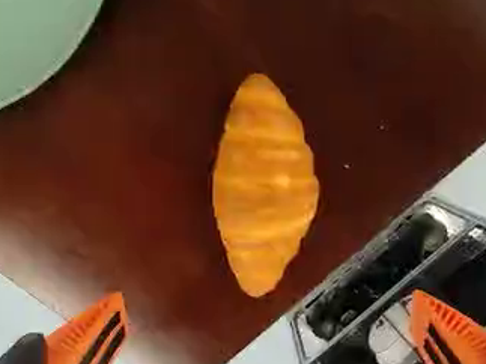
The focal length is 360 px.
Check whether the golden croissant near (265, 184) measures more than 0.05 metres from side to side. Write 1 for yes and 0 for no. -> 1
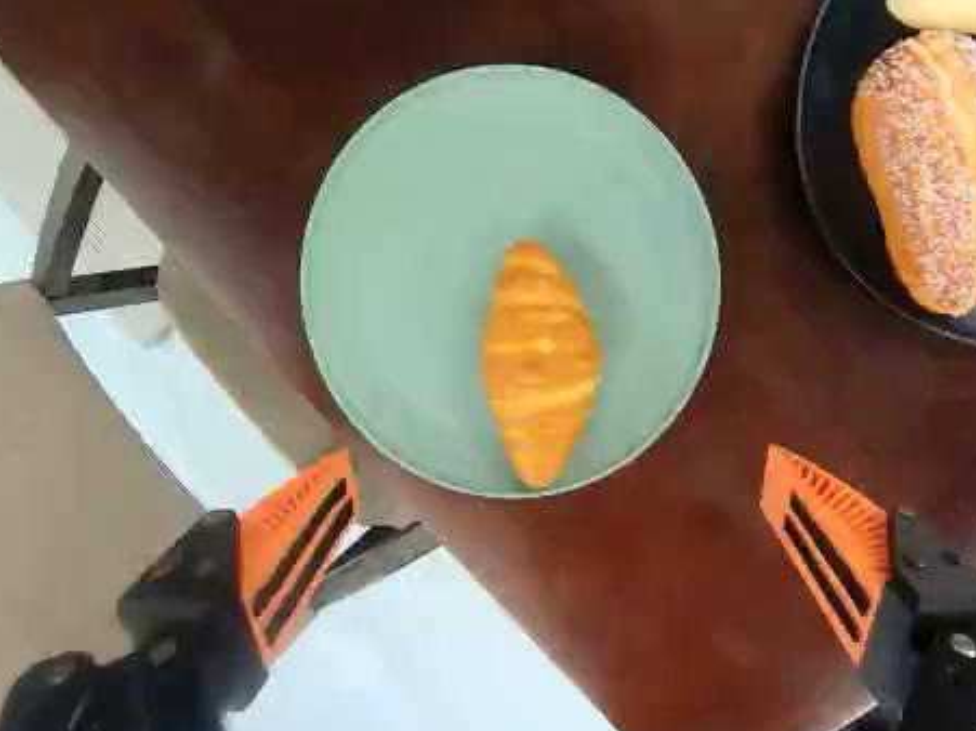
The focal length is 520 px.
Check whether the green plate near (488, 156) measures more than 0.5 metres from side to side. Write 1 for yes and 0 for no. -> 0
